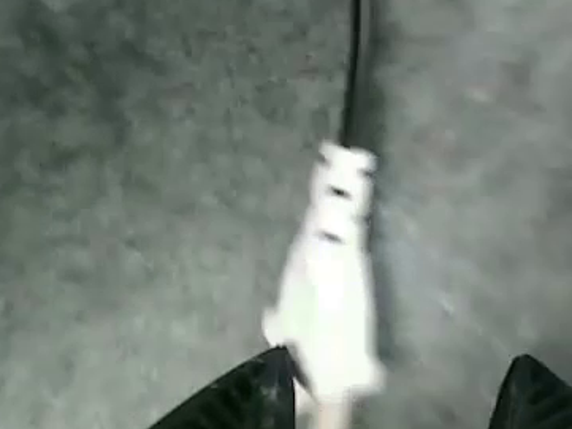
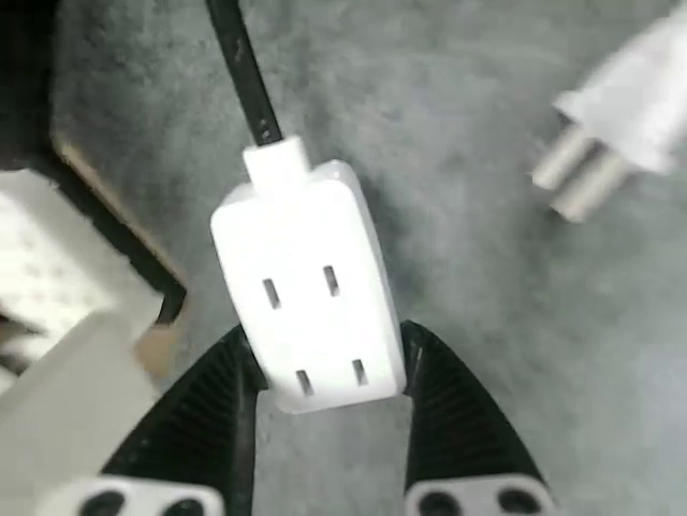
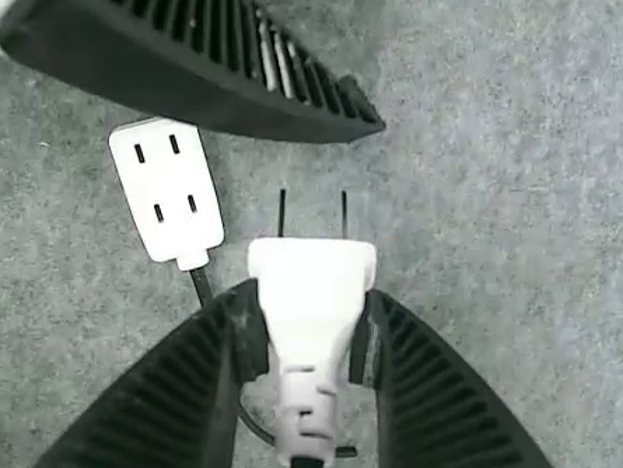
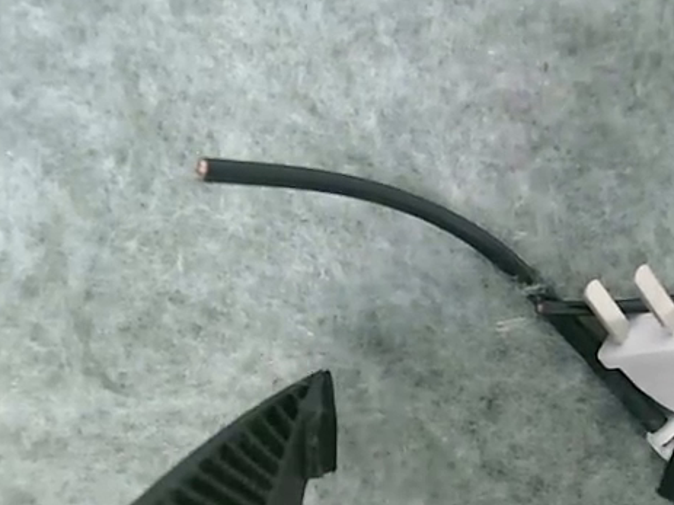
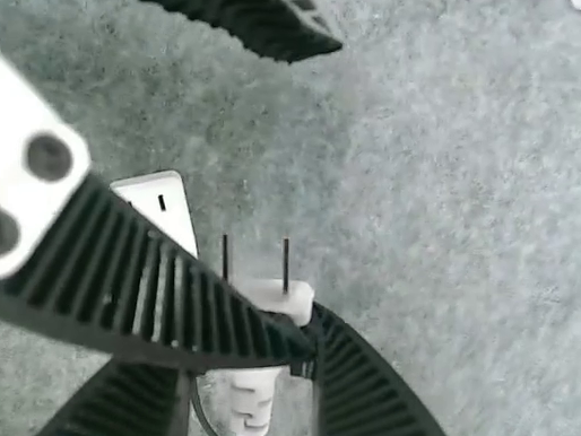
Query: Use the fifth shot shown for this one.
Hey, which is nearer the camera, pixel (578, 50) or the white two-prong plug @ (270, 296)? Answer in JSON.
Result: {"value": "white two-prong plug @ (270, 296)"}
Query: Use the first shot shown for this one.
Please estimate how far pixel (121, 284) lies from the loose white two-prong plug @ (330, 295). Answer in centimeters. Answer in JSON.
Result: {"value_cm": 4}
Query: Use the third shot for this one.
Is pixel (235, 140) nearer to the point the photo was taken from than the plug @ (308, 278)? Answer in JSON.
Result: {"value": false}
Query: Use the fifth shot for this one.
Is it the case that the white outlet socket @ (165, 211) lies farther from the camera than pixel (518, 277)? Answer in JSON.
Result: {"value": false}
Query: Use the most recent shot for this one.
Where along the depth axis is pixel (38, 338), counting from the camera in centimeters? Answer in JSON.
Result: {"value_cm": 22}
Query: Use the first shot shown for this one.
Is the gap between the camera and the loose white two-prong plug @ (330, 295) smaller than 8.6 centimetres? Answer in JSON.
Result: {"value": false}
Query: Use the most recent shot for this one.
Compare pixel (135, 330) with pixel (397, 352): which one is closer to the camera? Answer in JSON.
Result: {"value": "pixel (135, 330)"}
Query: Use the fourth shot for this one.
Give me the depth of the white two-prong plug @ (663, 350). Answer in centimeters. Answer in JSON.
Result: {"value_cm": 14}
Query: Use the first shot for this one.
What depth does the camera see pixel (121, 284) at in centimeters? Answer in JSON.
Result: {"value_cm": 13}
